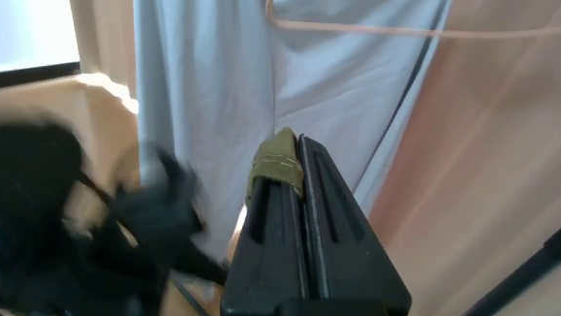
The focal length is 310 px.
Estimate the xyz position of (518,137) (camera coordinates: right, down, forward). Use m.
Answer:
(0.451, -0.039, 0.596)

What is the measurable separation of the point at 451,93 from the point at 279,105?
34.6cm

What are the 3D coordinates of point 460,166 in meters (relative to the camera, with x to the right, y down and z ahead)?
(0.388, 0.018, 0.678)

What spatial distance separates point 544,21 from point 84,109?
5.455 feet

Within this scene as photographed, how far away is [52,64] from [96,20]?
0.64 metres

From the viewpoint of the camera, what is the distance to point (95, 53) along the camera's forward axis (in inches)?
51.35

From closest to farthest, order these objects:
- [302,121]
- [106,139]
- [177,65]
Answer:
[177,65] → [302,121] → [106,139]

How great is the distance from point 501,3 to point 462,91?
0.16 metres

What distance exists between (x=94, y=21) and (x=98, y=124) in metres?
0.44

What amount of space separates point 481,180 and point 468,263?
0.23 metres

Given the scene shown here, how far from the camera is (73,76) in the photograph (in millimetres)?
1606

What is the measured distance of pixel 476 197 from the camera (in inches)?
27.11

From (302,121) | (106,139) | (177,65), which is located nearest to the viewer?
(177,65)

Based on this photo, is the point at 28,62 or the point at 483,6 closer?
the point at 483,6

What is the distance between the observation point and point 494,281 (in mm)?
737

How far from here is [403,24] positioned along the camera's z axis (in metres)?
0.56

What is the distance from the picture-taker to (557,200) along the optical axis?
0.60 m

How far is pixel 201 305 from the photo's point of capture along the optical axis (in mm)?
894

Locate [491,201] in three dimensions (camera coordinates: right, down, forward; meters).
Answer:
(0.452, 0.092, 0.673)

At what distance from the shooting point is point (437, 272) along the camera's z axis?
830mm

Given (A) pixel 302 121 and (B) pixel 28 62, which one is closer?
(A) pixel 302 121

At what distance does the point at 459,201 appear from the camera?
714mm
